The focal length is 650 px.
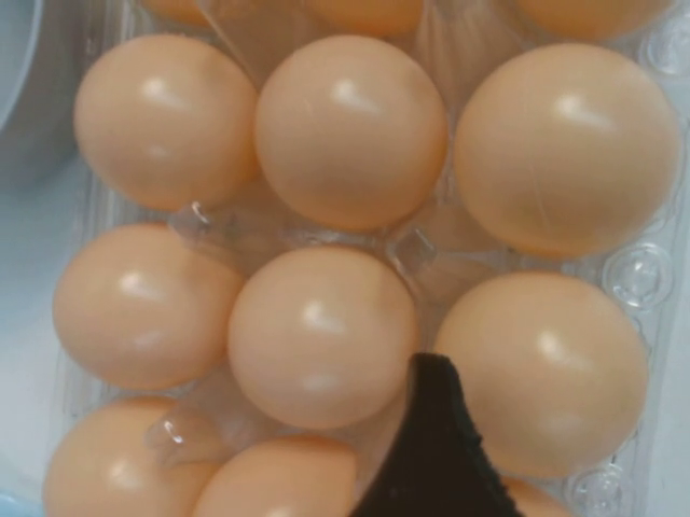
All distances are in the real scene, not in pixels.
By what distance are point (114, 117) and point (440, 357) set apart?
0.096m

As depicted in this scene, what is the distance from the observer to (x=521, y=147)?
13.1cm

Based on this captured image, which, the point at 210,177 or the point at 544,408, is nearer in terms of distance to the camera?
the point at 544,408

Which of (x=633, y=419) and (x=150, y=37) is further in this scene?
(x=150, y=37)

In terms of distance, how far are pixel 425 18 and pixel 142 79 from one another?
6.8 centimetres

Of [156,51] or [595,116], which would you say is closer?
[595,116]

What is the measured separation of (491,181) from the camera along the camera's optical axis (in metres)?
0.137

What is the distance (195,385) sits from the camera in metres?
0.172

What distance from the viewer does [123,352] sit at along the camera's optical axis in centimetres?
15.7

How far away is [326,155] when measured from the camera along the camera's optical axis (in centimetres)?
14.5

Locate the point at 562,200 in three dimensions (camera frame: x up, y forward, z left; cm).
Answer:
(1.3, 13.2, -4.3)

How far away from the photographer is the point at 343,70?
0.145 m

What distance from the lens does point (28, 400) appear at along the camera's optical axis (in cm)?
24.0

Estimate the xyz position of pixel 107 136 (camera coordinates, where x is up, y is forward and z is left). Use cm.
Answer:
(3.0, 15.6, 5.7)

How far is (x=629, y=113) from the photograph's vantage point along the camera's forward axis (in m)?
0.129

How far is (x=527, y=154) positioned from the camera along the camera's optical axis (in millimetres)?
131

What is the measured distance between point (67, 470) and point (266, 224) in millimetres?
78

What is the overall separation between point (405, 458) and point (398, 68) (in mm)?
98

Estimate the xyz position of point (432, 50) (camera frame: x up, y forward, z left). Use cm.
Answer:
(5.1, 15.8, -2.0)

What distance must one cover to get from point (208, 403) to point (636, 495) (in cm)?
11.7

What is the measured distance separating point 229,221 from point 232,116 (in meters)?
0.028
